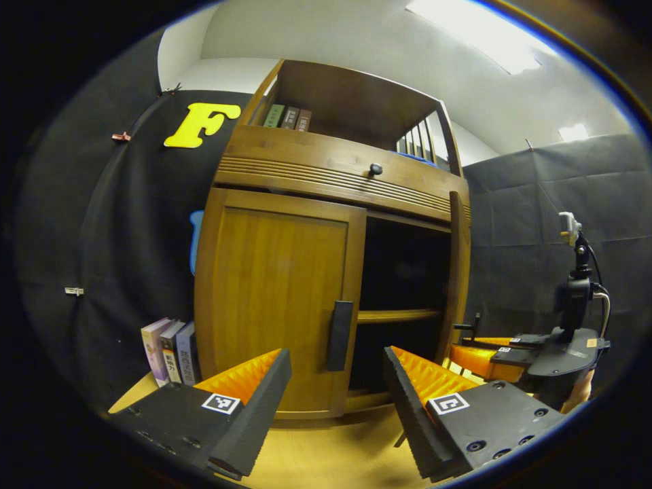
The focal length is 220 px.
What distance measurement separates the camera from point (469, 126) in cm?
170.4

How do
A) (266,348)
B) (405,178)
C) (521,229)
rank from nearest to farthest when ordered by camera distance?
(266,348)
(405,178)
(521,229)

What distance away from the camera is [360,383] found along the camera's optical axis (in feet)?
1.713

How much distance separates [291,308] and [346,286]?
101 millimetres

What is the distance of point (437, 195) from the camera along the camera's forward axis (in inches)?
16.82

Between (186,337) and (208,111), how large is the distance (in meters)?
1.047

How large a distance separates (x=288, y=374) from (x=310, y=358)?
0.779ft

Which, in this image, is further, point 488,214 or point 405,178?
point 488,214

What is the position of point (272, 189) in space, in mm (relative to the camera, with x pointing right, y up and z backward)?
(-93, 107, -353)

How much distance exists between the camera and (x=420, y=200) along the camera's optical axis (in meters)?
0.414

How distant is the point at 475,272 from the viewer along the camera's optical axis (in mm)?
1064

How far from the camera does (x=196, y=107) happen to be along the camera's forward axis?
2.342ft

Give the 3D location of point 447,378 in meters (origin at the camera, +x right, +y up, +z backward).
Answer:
(0.066, -0.084, -0.083)

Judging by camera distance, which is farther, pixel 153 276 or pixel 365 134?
pixel 365 134

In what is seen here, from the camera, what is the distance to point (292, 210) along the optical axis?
1.167ft

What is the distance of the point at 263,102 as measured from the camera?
48.8cm

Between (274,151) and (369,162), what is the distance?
0.619 ft

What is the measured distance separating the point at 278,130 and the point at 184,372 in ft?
2.205

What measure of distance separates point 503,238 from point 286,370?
132.2 centimetres

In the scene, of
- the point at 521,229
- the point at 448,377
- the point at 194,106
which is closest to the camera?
the point at 448,377

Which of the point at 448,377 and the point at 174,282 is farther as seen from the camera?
the point at 174,282

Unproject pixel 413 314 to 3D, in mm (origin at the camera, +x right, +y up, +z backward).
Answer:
(190, -175, -425)

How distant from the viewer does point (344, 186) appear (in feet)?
1.255
